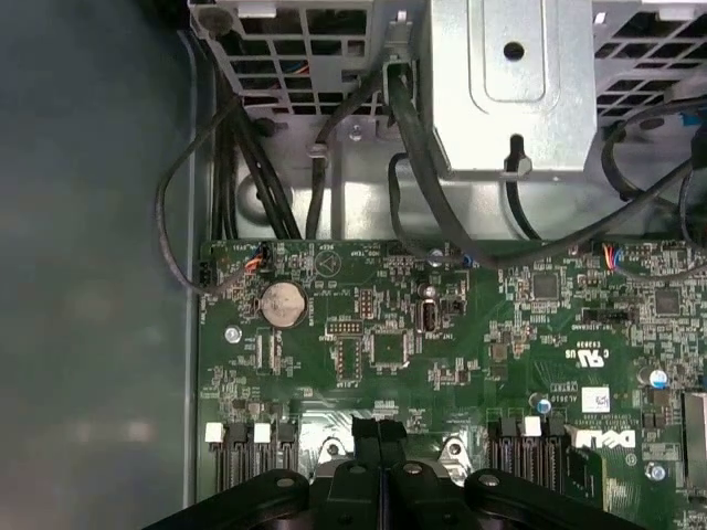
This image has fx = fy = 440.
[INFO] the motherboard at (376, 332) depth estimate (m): 0.21
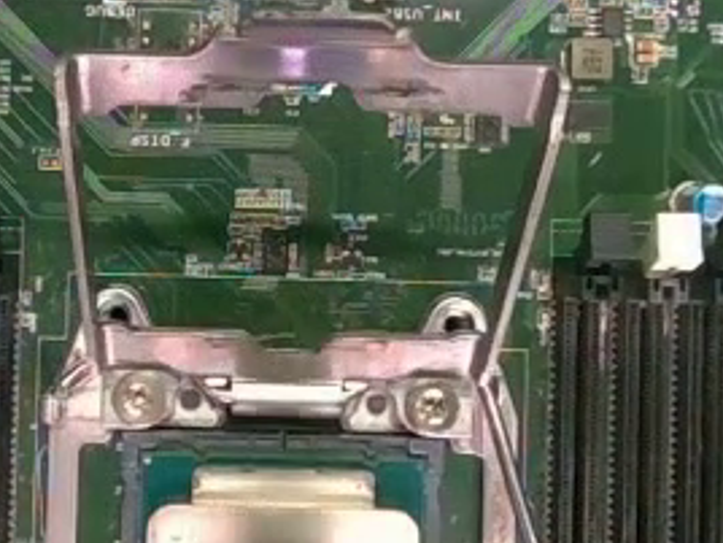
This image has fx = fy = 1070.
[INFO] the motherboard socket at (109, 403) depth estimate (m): 0.17
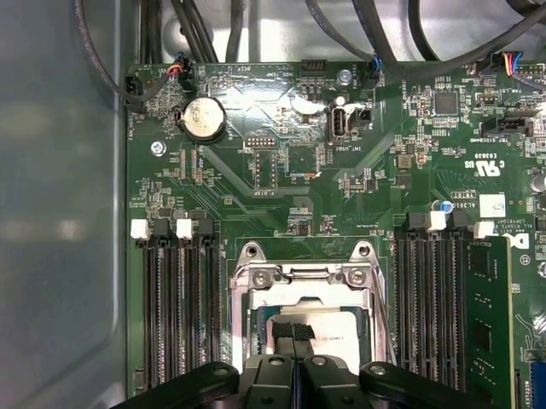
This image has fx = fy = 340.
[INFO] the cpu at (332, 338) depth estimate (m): 0.16
